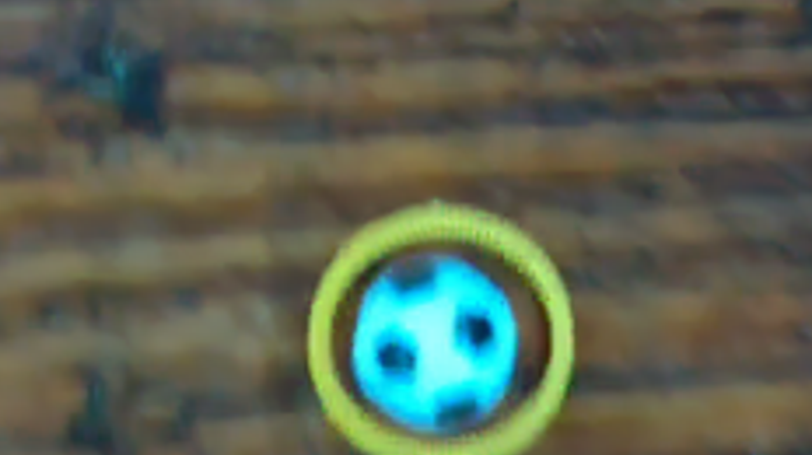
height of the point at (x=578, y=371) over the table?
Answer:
0.000 metres
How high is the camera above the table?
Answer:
0.365 metres
